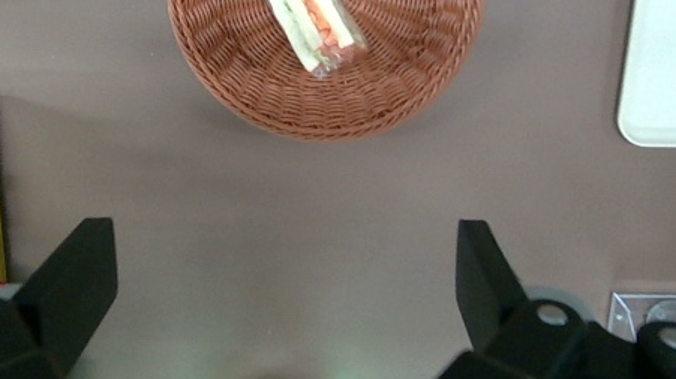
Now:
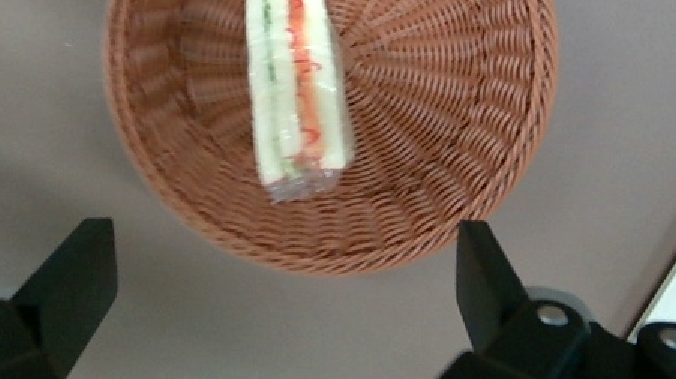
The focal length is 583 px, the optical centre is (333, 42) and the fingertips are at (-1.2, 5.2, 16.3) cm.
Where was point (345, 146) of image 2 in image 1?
[351, 30]
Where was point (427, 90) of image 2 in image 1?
out of view
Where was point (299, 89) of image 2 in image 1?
[307, 8]
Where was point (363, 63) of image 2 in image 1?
out of view
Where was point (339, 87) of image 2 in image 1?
out of view
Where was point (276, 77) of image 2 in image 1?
[291, 7]
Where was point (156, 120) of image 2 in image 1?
[231, 75]
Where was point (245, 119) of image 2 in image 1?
[287, 50]
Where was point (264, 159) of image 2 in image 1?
[303, 57]
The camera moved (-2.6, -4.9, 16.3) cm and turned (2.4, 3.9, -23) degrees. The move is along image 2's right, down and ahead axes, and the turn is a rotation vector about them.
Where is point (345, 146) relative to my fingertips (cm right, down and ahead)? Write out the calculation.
In image 1: (351, 30)
Lens distortion: small
Without the rotation = (351, 30) rotated by (-2.4, -3.9, 23) degrees = (311, 54)
Parallax in y = 54 − 146 = -92 px
Pixels from centre = 54 − 42 = 12 px
Depth = (focal length × move down − pixels from centre × move ahead) / parallax = (583 × (-4.9) − 12 × 16.3) / (-92) = (-2856.7 − 195.6) / (-92) = -3052.3 / (-92) = 33.2 cm
Right of the camera = (x − centre x) × depth / focal length = (345 − 333) × 33.2 / 583 = 0.7 cm
Down from the camera = (y − centre y) × depth / focal length = (146 − 42) × 33.2 / 583 = 5.9 cm
From the fingertips = (right, down, depth) − fingertips = (0.7, 5.9, 33.2) − (-1.2, 5.2, 16.3) = (1.9, 0.7, 16.9) cm
Between the fingers? no
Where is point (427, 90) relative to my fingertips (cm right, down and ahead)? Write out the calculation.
In image 1: out of view, so can't triangulate
Estimated depth ≈ 41.9 cm
Right of the camera = (x − centre x) × depth / focal length = (427 − 333) × 41.9 / 583 = 6.8 cm
Down from the camera = (y − centre y) × depth / focal length = (90 − 42) × 41.9 / 583 = 3.4 cm
From the fingertips = (right, down, depth) − fingertips = (6.8, 3.4, 41.9) − (-1.2, 5.2, 16.3) = (8.0, -1.8, 25.6) cm
Between the fingers? no
